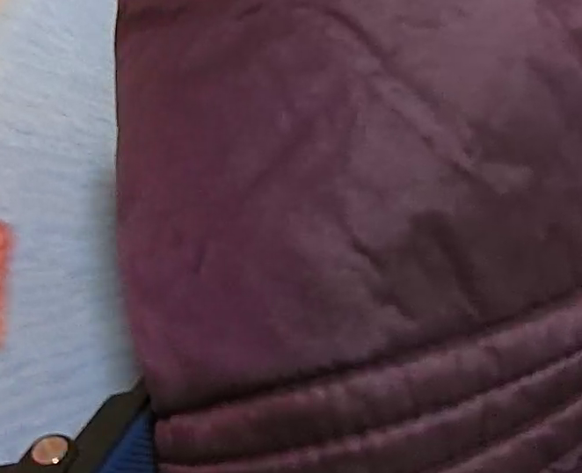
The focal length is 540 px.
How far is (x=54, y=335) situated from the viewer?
12.7 cm

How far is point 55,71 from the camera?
16.2 cm

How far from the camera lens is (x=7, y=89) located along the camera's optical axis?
0.496 feet

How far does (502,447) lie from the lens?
0.250 feet

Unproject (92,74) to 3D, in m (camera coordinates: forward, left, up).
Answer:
(0.168, 0.069, 0.051)

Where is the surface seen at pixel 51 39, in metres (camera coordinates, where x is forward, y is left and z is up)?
(0.167, 0.088, 0.064)

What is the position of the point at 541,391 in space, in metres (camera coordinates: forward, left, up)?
(0.077, -0.038, -0.026)

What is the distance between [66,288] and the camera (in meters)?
0.134

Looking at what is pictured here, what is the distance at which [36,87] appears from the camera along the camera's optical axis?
156mm

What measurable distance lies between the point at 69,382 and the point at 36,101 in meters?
0.085

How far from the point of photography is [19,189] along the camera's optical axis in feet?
0.456

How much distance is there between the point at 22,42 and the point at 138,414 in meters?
0.137

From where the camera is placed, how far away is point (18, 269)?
0.427ft

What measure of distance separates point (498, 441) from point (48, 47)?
17.5 centimetres

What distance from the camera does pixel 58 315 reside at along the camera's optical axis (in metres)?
0.130
